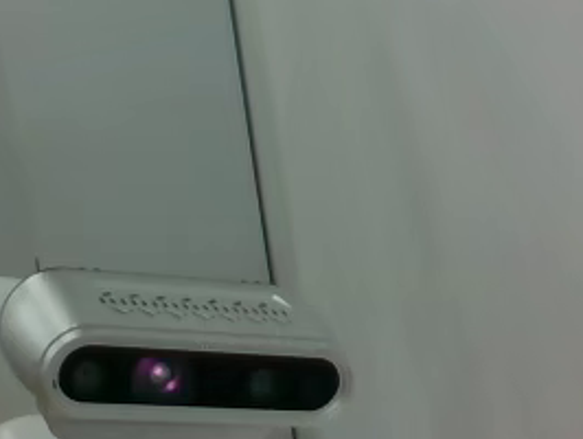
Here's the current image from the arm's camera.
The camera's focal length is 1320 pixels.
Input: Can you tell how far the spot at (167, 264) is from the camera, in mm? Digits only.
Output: 2112
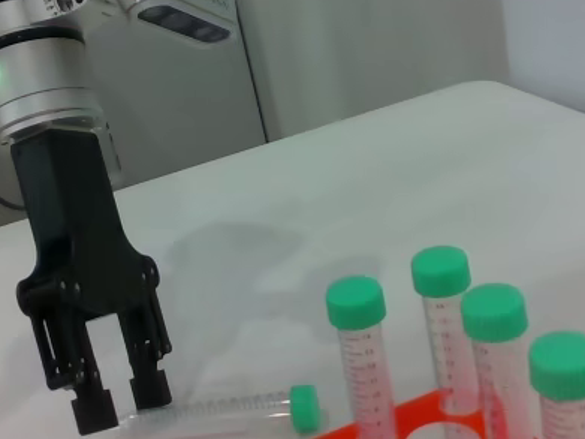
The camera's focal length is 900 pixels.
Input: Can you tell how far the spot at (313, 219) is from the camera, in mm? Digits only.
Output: 683
